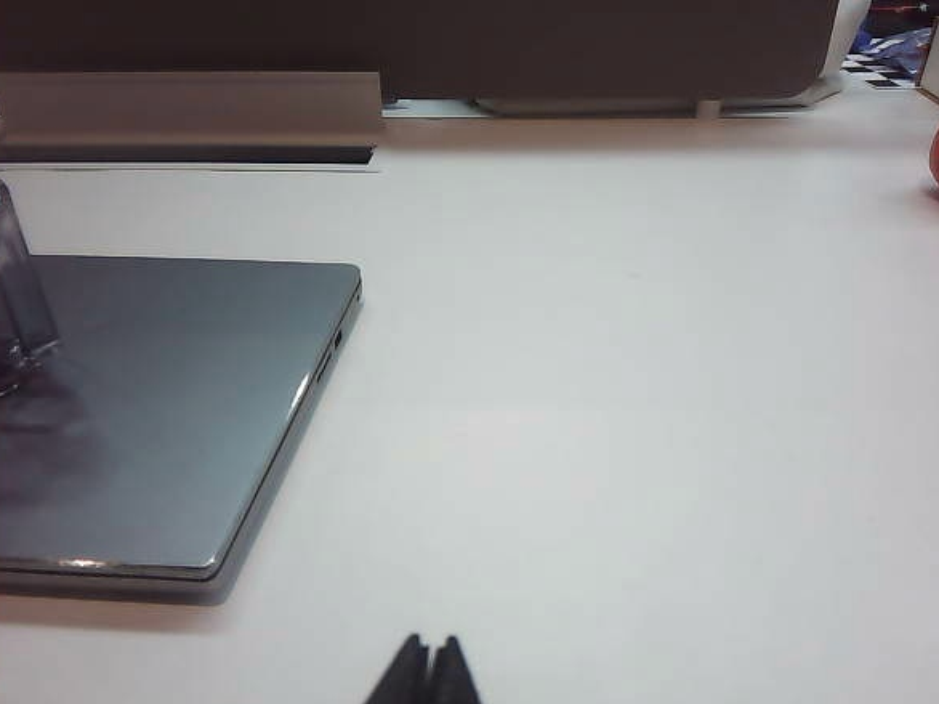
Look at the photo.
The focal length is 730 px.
Along the approach vector, what's the offset from the TCP to the laptop at pixel (135, 461)? 0.165 m
Sideways distance, fingertips to the laptop at pixel (135, 461)? 0.140 m left
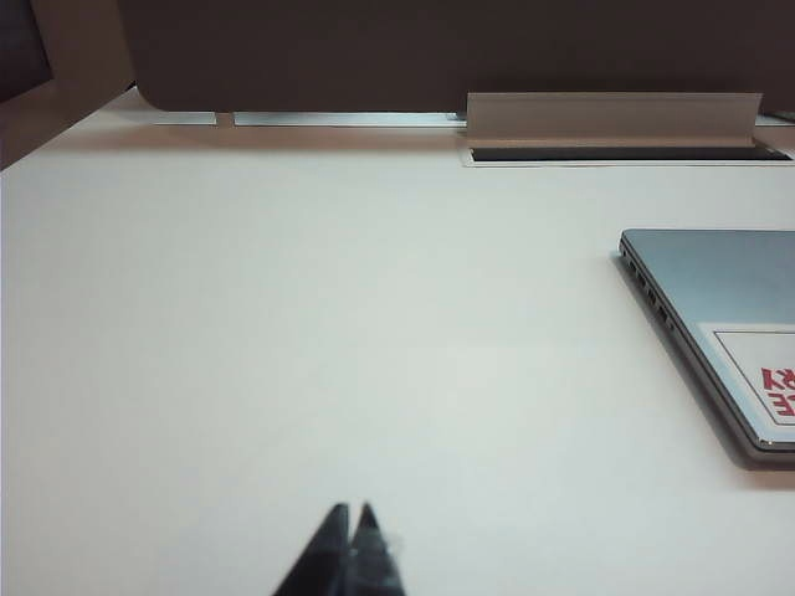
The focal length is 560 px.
Along the approach vector, what's the offset from the TCP to the laptop? 0.278 m
Sideways distance, fingertips to the laptop? 0.217 m right
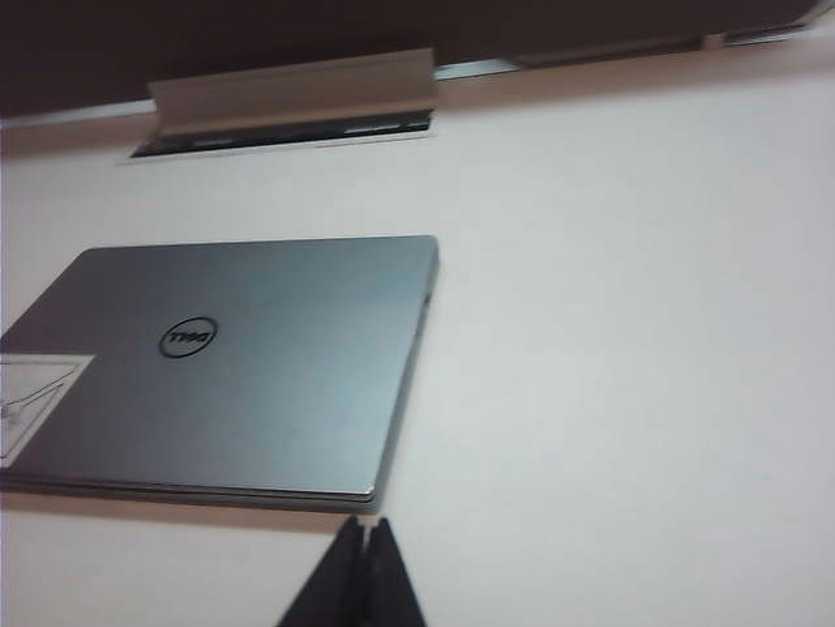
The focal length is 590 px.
Along the approach vector, what's the offset from the TCP to the laptop? 0.247 m
Sideways distance, fingertips to the white sticker? 0.262 m left
